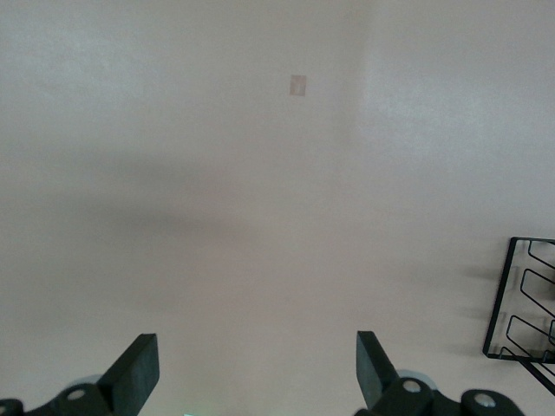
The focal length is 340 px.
Is the separation between pixel (501, 242) and the camera under 100 centimeters? Reply YES or NO. YES
How far is pixel (331, 22) from where the picture was taken? 49.0 centimeters
what depth is pixel (525, 305) at 58.2 centimeters
Work out how far pixel (513, 324) is from the camera's viewpoint. 59.1 centimeters
what is distance of pixel (45, 233) to the camera 57.6 centimeters
Pixel (246, 72) is how far from the camera? 50.9 centimeters
I'd like to know the distance between pixel (513, 324) and pixel (525, 305). 4.0 centimeters
